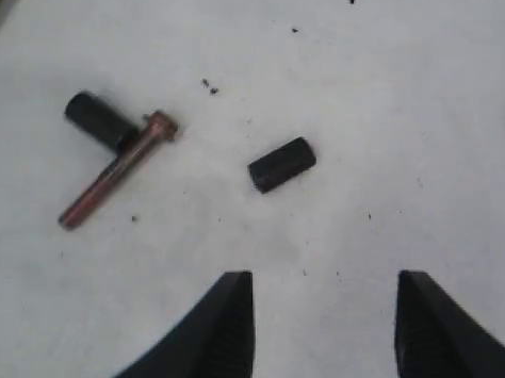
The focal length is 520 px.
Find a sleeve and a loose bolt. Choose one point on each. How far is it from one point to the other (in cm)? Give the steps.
Sleeve: at (99, 118), depth ≈ 26.6 cm
Loose bolt: at (116, 173), depth ≈ 26.3 cm
Difference in the image plane ≈ 2.9 cm
Depth difference = 26.6 - 26.3 = 0.3 cm
Distance = sqrt(difference in the image plane^2 + depth difference^2) = sqrt(2.9^2 + 0.3^2) = 2.9 cm
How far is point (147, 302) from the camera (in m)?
0.257
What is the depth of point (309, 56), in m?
0.305
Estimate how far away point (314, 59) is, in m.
0.305
